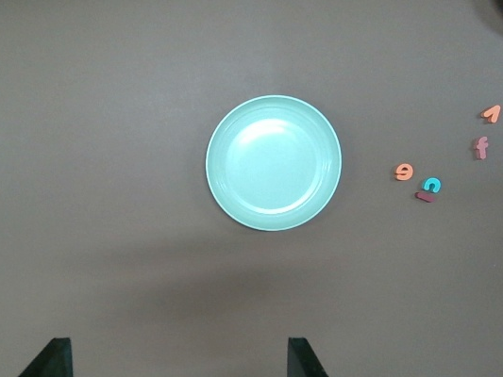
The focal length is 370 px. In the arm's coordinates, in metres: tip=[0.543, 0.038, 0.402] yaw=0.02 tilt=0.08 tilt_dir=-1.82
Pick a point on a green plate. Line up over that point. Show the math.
Green plate: pixel (274, 163)
Spot straight below the gripper: (203, 205)
Gap right in the image: about 0.108 m
Gap up in the image: about 0.063 m
Image right, in the arm's axes = (cos(yaw), sin(yaw)) = (cos(0.02), sin(0.02)) = (1.000, 0.020)
Image up, in the arm's axes = (-sin(yaw), cos(yaw)) = (-0.020, 1.000)
Move = gap right * image right + gap up * image up = 0.108 * (1.000, 0.020) + 0.063 * (-0.020, 1.000) = (0.107, 0.065) m
Target = tip + move = (0.543, 0.038) + (0.107, 0.065) = (0.650, 0.103) m
Distance to move = sqrt(0.107^2 + 0.065^2) = 0.125 m
Lined up before the move (within 0.02 m)? 0.125 >= 0.02, so no
